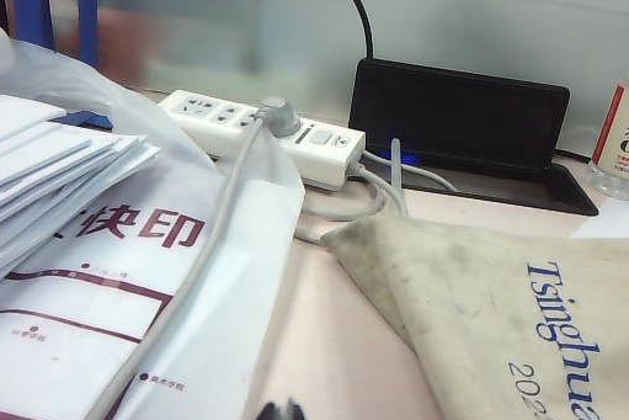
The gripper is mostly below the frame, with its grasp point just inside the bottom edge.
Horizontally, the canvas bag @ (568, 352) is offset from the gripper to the right.
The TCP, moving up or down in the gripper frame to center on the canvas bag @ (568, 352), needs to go 5.7 inches down.
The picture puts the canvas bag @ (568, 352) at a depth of 11.9 inches.
